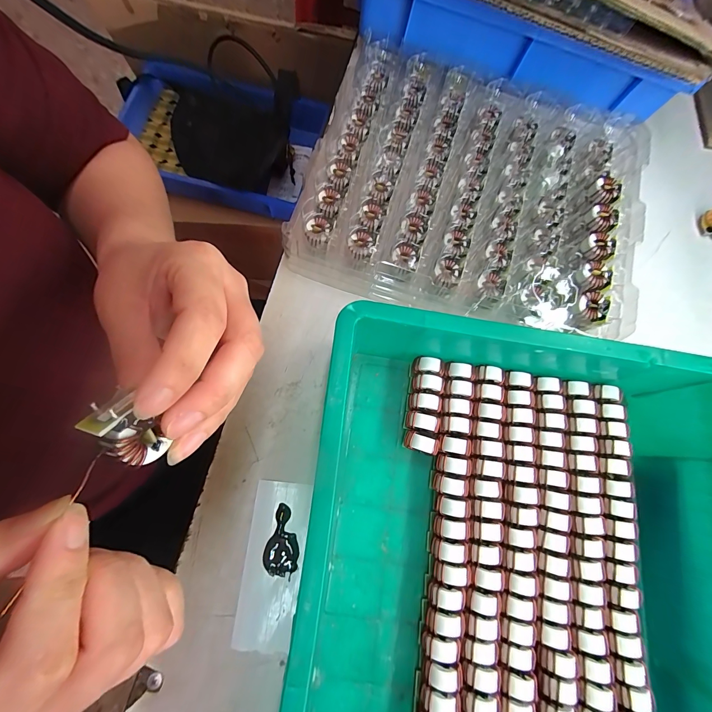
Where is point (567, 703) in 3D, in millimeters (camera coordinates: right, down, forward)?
(141, 231, 218)

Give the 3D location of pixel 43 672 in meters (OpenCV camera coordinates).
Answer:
(-0.086, 0.087, 0.090)

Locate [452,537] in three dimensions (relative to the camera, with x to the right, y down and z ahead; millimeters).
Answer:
(71, 132, 240)

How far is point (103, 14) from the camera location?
567 mm

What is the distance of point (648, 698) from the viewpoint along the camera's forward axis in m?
0.22

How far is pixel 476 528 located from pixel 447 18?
1.564 feet

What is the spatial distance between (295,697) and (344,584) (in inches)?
3.28

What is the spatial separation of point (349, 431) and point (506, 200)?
26.6 centimetres

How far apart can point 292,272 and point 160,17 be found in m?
0.59

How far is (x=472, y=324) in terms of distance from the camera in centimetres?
22.9

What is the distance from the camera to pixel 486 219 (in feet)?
1.01

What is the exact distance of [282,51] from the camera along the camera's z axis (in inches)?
22.30

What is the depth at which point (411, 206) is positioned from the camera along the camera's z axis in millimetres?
305

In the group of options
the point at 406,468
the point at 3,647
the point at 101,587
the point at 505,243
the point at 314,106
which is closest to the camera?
the point at 3,647

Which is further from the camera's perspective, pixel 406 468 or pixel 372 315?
pixel 406 468

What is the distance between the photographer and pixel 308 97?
64.7cm

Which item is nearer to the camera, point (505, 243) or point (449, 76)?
point (505, 243)

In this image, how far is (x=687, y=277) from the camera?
0.36 m

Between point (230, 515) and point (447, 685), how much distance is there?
18.8cm

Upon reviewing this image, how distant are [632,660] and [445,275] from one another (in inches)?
12.34

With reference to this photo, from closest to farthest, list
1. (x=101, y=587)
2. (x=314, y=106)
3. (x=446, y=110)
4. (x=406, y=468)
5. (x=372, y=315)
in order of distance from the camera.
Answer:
(x=101, y=587), (x=372, y=315), (x=406, y=468), (x=446, y=110), (x=314, y=106)

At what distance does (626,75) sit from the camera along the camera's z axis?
1.136 feet

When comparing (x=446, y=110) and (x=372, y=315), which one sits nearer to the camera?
(x=372, y=315)
